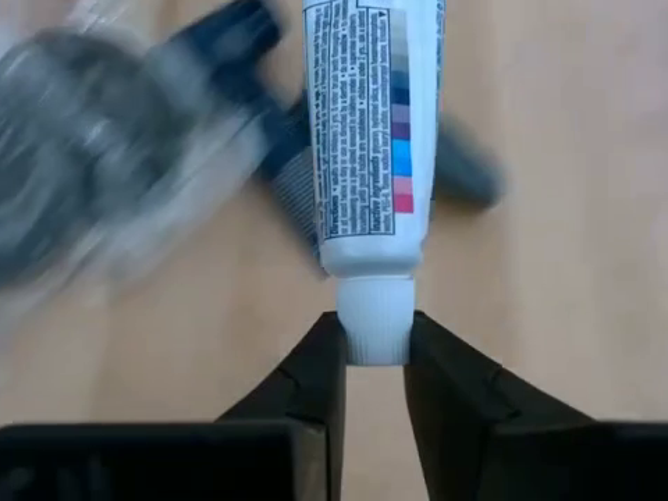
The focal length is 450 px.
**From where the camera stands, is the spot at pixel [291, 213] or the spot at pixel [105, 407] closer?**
spot at pixel [105, 407]

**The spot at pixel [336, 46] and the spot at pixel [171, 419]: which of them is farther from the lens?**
spot at pixel [171, 419]

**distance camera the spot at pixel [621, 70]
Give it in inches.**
12.3

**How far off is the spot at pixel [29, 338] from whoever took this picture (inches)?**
6.7

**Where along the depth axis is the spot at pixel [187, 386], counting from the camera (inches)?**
7.0

